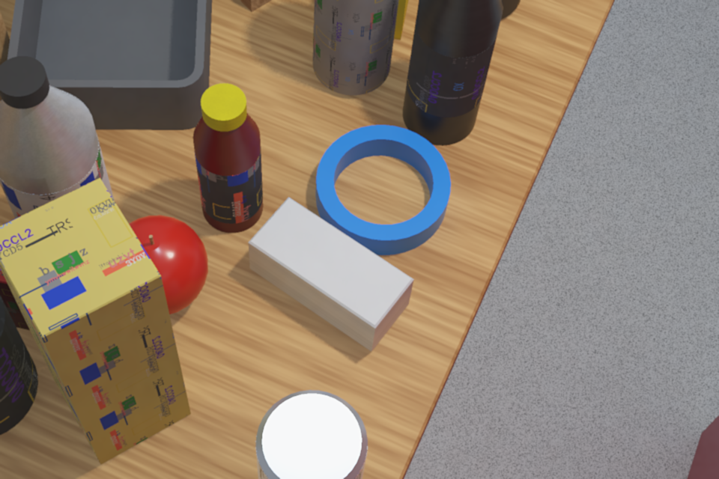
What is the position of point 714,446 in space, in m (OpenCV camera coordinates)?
(0.478, 0.279, 1.572)

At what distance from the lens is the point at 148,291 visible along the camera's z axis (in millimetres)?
632

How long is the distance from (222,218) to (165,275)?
84 mm

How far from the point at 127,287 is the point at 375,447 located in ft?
0.859

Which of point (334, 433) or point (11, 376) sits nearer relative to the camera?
point (334, 433)

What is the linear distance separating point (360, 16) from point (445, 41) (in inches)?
2.94

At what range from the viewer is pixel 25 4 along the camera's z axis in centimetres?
91.2

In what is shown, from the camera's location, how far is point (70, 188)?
29.98 inches

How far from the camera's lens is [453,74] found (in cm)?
85.0

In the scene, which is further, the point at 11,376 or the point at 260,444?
the point at 11,376

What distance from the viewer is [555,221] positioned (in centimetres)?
186.0

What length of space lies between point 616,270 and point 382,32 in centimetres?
103.4

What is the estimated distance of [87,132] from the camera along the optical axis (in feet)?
2.461

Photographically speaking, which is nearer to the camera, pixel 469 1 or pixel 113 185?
pixel 469 1

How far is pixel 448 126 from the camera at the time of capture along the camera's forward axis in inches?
35.84

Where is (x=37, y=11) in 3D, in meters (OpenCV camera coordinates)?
(-0.264, -0.187, 0.956)

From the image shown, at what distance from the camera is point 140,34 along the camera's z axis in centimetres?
96.7
